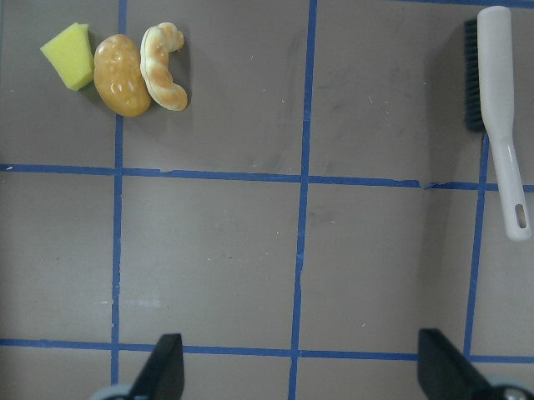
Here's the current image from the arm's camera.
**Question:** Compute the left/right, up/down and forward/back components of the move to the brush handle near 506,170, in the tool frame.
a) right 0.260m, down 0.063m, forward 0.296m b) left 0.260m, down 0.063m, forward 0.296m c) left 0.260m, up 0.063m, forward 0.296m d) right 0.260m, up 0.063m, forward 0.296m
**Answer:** d) right 0.260m, up 0.063m, forward 0.296m

